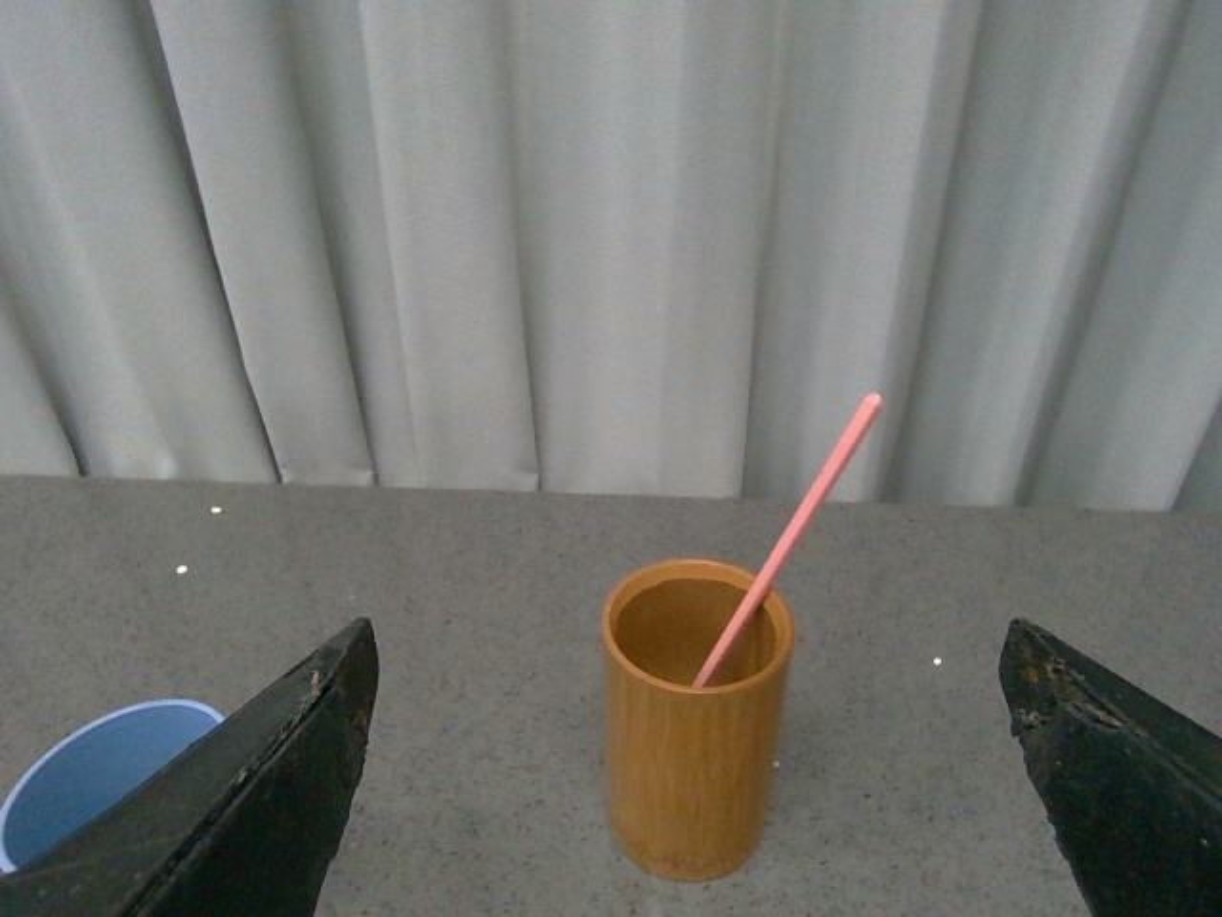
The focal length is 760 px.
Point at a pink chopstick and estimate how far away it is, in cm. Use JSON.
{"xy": [871, 405], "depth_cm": 30.5}
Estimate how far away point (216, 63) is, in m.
0.466
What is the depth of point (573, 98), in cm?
49.7
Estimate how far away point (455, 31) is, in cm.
45.7
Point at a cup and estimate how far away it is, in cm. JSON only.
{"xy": [690, 749], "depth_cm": 30.6}
